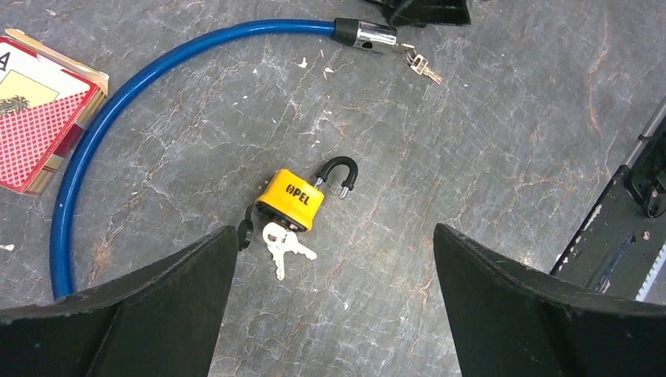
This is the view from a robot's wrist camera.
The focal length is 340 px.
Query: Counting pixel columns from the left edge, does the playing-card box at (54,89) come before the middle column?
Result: Yes.
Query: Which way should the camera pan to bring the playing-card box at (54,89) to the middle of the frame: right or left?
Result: Left.
